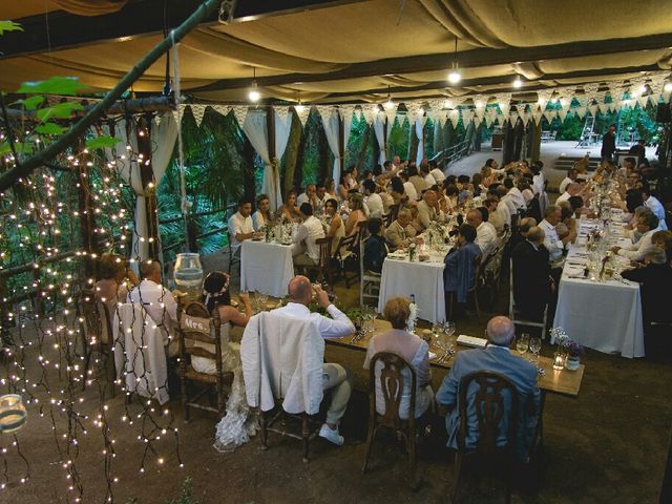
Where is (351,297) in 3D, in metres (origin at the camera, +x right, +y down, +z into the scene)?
(0.22, 0.65, 7.23)

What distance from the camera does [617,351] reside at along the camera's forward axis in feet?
17.5

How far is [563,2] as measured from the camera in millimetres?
2945

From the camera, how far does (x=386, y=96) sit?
10359mm

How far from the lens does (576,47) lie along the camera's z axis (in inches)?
202

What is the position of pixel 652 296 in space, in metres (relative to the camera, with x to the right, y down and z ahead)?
(3.22, 0.45, 5.14)

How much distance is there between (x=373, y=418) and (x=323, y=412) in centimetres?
59

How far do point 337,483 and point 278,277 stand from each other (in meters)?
3.83

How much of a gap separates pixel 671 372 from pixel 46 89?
5842 mm

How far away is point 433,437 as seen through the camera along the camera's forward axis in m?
3.99

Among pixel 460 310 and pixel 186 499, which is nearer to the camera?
pixel 186 499

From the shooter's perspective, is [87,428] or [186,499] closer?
[186,499]

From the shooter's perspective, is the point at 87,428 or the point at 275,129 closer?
the point at 87,428

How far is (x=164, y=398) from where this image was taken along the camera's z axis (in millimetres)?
4535

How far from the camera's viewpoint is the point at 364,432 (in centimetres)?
411

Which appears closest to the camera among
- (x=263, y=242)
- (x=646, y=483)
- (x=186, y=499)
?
(x=186, y=499)

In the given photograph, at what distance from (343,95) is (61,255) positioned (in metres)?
6.18

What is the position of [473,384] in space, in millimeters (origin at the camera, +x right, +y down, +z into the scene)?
(844, 818, 3119)

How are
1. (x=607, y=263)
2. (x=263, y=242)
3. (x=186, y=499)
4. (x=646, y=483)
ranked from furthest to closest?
1. (x=263, y=242)
2. (x=607, y=263)
3. (x=646, y=483)
4. (x=186, y=499)

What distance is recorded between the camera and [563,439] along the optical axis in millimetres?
4012

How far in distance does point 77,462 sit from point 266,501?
5.07 ft

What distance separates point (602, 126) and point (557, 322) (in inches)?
1114

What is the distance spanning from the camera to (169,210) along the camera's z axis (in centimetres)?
1009
